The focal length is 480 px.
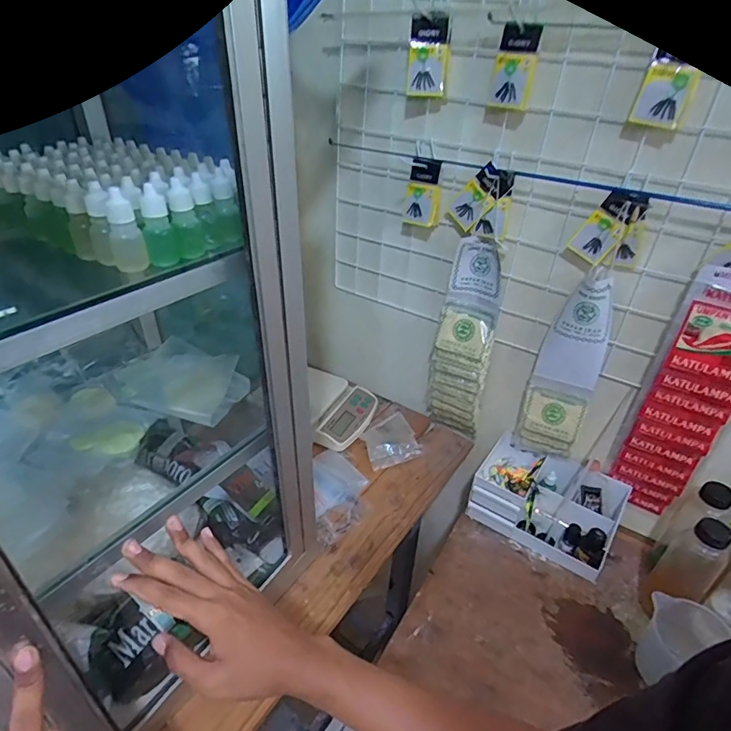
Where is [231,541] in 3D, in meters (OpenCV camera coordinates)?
(-0.174, 0.228, 0.624)

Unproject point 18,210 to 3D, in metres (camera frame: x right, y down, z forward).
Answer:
(-0.290, -0.130, 0.403)

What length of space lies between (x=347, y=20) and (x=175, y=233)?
20.81 inches

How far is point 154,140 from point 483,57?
0.430 m

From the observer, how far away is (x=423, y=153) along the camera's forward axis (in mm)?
739

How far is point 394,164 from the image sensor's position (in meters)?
0.764

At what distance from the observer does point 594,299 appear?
0.671m

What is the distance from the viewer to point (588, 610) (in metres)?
0.736

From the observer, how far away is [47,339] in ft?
1.021

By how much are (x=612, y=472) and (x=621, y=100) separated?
557 millimetres

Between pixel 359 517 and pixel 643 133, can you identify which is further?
pixel 359 517

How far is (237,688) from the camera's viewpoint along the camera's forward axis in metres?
0.364

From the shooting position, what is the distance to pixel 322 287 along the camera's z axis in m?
0.958

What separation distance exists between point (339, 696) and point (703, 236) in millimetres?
641

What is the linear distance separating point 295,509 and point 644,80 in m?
0.661

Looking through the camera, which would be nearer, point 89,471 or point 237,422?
point 89,471

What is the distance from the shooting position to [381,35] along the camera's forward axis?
68.3 centimetres

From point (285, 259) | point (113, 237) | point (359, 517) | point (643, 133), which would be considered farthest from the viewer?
point (359, 517)

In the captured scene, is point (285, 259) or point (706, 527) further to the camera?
point (706, 527)

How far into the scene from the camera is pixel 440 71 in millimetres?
656

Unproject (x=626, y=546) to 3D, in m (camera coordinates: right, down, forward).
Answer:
(0.444, 0.307, 0.821)

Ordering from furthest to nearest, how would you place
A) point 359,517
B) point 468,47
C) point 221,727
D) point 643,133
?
point 359,517 → point 468,47 → point 643,133 → point 221,727

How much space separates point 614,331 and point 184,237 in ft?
1.992
